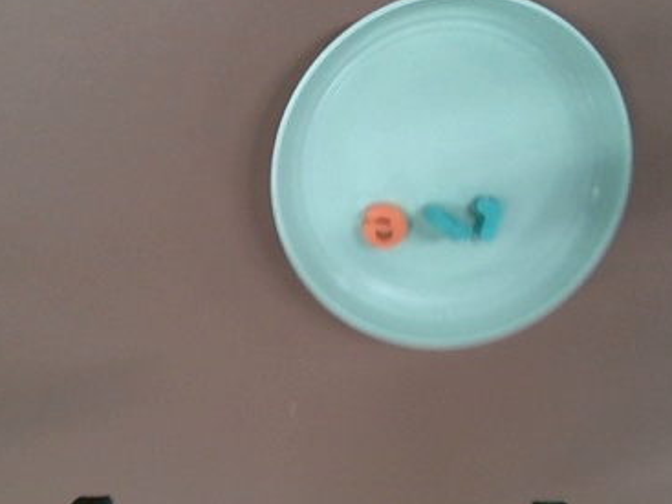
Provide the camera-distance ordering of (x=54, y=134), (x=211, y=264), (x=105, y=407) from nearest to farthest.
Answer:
(x=54, y=134) → (x=211, y=264) → (x=105, y=407)

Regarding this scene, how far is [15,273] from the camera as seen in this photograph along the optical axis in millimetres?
410

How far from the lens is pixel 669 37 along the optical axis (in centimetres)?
38.5

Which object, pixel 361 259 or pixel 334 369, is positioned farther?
pixel 334 369

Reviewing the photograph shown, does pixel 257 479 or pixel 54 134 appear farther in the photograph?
pixel 257 479

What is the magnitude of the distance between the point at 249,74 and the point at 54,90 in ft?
0.333

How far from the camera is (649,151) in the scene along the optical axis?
16.02 inches

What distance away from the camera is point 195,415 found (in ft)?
1.481

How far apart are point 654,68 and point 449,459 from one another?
0.278 m

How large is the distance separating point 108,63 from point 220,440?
0.239m

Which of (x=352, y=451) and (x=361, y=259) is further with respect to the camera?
(x=352, y=451)

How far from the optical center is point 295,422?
0.458m

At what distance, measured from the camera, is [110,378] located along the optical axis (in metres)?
0.438

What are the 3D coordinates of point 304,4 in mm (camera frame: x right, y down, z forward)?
(-16, -127, 368)

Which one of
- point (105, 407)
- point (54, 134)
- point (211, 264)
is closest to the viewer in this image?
point (54, 134)

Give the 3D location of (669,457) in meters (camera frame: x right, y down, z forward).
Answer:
(0.237, 0.146, 0.488)

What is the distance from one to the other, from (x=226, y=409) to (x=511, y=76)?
0.869 ft

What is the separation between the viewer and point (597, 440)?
1.570 feet

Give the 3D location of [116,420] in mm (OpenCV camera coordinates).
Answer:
(-137, 105, 449)

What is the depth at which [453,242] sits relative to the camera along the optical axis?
1.362 ft

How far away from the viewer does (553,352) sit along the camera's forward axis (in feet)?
1.481

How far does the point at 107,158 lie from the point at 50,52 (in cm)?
6.0

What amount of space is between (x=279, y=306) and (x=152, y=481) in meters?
0.150
